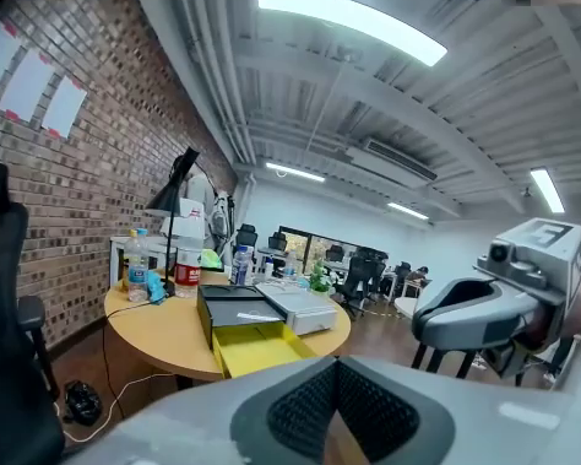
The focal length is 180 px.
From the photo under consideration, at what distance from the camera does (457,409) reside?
28 millimetres

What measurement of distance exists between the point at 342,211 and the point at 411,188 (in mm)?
1557

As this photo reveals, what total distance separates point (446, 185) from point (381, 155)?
70.35 inches

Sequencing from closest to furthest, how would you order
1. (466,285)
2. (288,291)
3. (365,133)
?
(466,285), (288,291), (365,133)

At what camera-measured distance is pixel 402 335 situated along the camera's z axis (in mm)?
2339

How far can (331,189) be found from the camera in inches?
154.84

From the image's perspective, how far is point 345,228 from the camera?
4.05 meters

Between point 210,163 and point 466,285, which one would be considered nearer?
point 466,285

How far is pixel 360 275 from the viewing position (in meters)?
2.78

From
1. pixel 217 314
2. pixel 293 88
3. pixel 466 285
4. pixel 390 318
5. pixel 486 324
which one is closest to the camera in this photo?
pixel 486 324

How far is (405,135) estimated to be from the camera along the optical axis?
6.982ft

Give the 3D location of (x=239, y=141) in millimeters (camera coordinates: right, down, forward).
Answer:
(-820, -1418, 2842)

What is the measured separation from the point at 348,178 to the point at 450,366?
3.75 m

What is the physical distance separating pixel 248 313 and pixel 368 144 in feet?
8.57

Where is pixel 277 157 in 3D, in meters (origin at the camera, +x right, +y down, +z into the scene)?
(-0.285, -1.506, 3.712)

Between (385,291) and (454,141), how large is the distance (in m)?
3.52

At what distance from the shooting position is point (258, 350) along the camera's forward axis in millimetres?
398

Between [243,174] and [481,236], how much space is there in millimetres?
5254

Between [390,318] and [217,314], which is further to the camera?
[390,318]

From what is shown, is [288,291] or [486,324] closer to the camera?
[486,324]

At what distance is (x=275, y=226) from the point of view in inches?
159.57

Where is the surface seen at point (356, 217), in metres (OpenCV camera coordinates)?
(1.481, -0.362, 4.055)

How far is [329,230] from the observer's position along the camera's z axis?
4.05 meters
